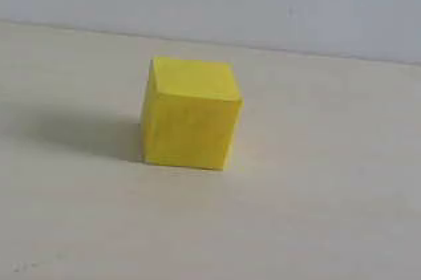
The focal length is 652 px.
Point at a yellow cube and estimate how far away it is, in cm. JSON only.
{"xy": [190, 113], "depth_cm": 44.7}
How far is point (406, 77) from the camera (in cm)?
63.8
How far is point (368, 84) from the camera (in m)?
0.619
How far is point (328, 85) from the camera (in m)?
0.608
